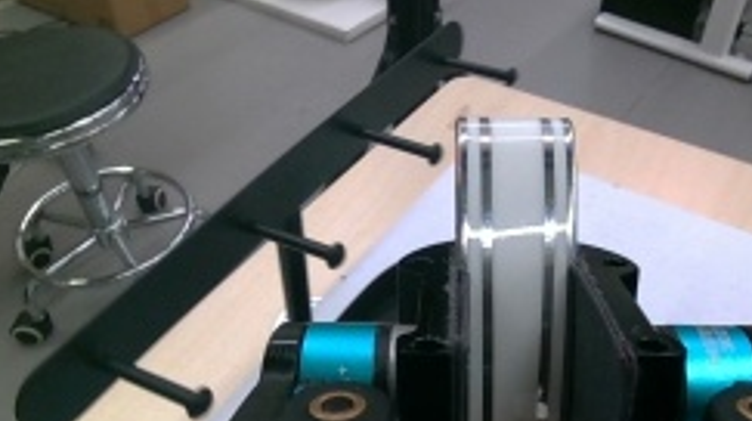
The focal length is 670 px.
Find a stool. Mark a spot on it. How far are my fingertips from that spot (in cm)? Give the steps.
Where the fingertips would meet: at (503, 313), depth ≈ 11.4 cm
Stool: at (23, 97), depth ≈ 95.8 cm
Forward = object depth - fingertip depth = 95.8 - 11.4 = 84.4 cm
Right of the fingertips ≈ -61.7 cm
Down from the fingertips ≈ -25.5 cm
Distance = sqrt(forward^2 + right^2 + down^2) = sqrt(84.4^2 + (-61.7)^2 + (-25.5)^2) = 107.6 cm
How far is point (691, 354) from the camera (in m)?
0.077
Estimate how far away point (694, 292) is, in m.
0.463
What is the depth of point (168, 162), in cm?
157.0
